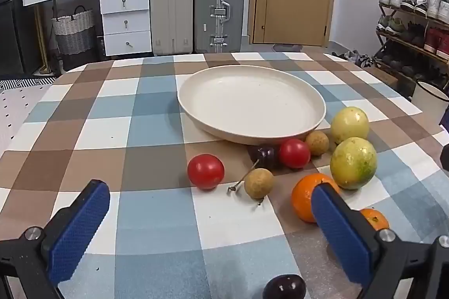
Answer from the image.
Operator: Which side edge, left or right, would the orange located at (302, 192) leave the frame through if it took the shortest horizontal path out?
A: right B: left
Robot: A
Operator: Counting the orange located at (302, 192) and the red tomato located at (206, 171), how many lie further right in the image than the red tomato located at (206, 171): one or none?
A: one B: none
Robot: A
